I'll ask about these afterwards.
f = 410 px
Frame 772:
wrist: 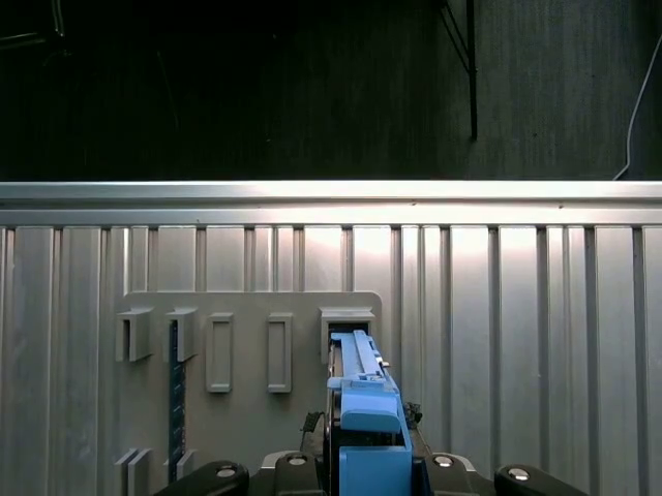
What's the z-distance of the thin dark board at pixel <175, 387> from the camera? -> Approximately 0.302m
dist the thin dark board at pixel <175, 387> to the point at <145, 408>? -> Approximately 0.043m
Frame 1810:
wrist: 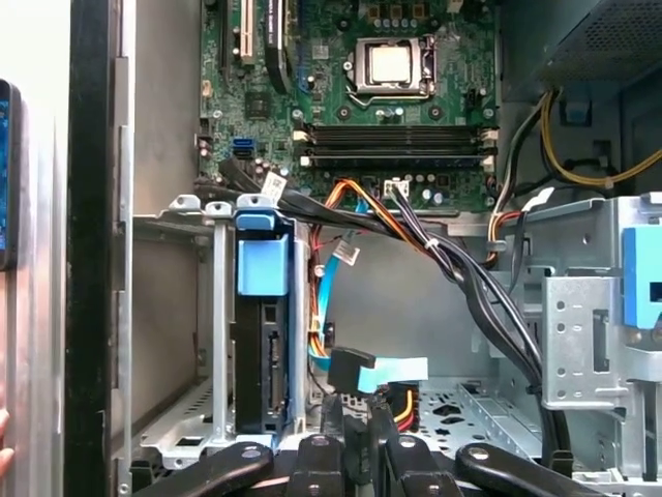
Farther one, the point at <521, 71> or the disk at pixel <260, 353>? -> The point at <521, 71>
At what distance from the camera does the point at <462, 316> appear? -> Approximately 0.350m
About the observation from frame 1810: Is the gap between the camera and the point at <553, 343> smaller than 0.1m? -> Nope
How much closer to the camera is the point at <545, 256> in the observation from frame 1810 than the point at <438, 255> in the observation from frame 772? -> 0.076m
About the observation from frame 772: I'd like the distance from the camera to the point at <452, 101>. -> Approximately 1.114m
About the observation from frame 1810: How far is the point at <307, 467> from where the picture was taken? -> Approximately 0.096m
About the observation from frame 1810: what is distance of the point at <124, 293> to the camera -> Approximately 0.185m
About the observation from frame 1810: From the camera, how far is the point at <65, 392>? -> Approximately 0.178m
